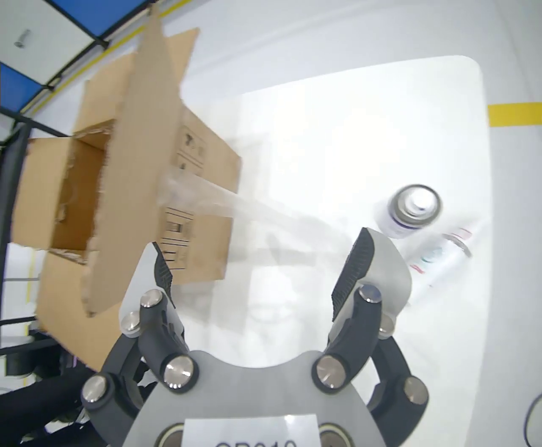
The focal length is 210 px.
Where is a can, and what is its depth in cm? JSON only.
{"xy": [415, 207], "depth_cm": 18.6}
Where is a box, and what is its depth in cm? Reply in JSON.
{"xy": [87, 204], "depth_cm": 42.0}
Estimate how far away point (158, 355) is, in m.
0.062
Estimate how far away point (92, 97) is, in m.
0.372
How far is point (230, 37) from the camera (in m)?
1.381
